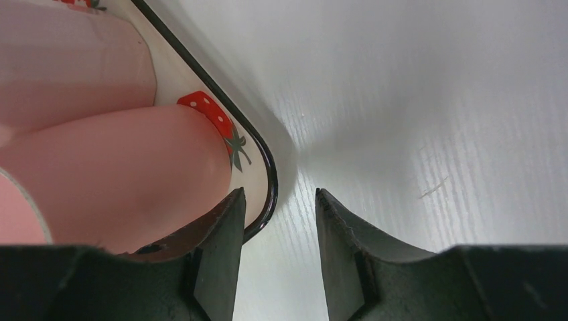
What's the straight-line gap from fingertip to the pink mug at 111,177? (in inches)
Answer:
3.1 in.
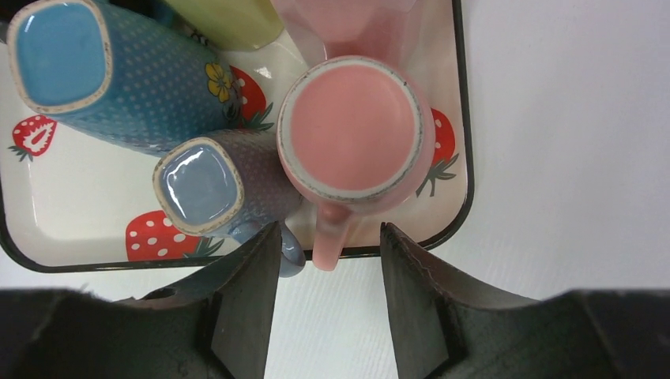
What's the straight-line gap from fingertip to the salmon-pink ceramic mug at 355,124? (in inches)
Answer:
1.8 in.
